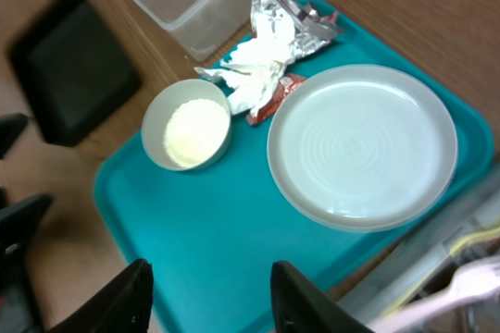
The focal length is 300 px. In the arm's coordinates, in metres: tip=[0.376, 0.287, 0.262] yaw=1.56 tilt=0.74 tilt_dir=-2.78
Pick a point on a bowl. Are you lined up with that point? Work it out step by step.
Bowl: pixel (191, 89)
Going straight down, the gripper lands at: (286, 252)
Gap right in the picture ≈ -0.107 m
Gap up in the picture ≈ 0.205 m
Picture right, in the arm's axes = (cos(yaw), sin(yaw)) = (cos(1.56), sin(1.56)) = (0.011, 1.000)
Picture up, in the arm's axes = (-sin(yaw), cos(yaw)) = (-1.000, 0.011)
Move = gap right * picture right + gap up * picture up = -0.107 * (0.011, 1.000) + 0.205 * (-1.000, 0.011) = (-0.206, -0.105) m
New position = tip + move = (0.376, 0.287) + (-0.206, -0.105) = (0.170, 0.182) m
Length of the move = sqrt((-0.206)^2 + (-0.105)^2) = 0.231 m
Lined up (within 0.02 m)? 0.231 >= 0.02, so no
